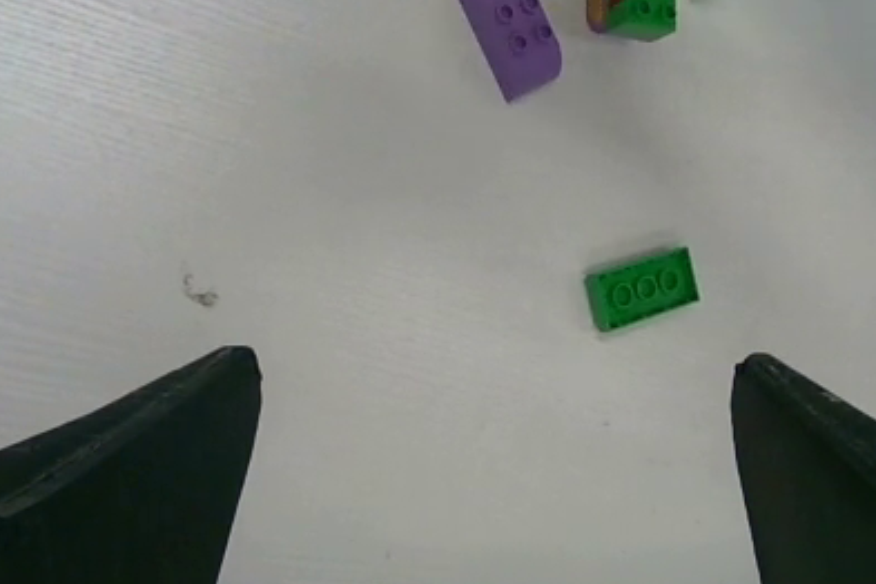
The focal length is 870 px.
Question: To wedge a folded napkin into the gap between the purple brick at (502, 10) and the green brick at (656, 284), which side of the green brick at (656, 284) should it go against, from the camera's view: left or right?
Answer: left

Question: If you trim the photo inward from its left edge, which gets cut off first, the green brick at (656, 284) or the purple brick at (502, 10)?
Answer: the purple brick

